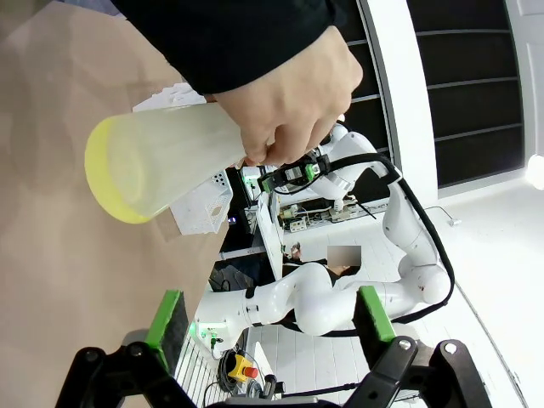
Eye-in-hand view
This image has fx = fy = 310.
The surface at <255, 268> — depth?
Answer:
About 2.44 m.
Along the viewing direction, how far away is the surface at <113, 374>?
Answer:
About 0.08 m.
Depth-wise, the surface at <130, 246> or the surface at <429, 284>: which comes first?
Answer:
The surface at <130, 246>.
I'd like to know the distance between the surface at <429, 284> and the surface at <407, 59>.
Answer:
About 4.06 m.
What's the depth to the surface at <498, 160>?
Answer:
About 4.34 m.
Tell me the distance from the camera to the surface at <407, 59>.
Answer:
About 3.66 m.
